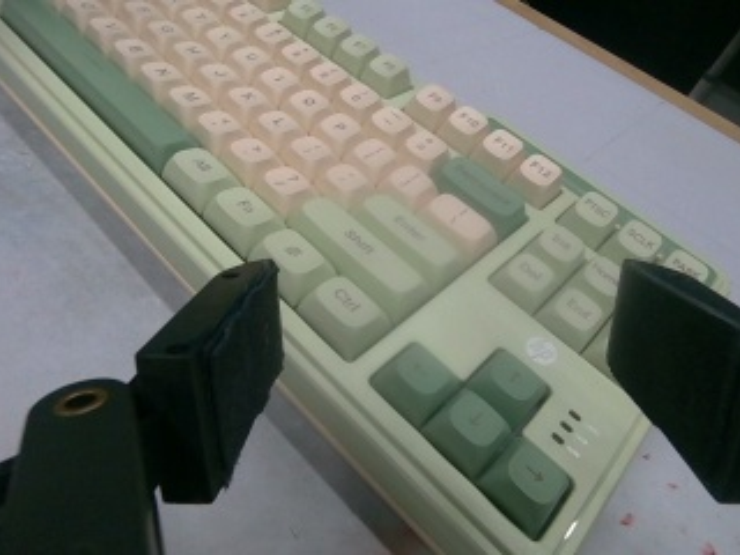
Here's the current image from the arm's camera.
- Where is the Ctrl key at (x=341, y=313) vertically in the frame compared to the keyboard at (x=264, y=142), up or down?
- Down.
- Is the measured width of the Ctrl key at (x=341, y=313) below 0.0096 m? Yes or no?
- No.
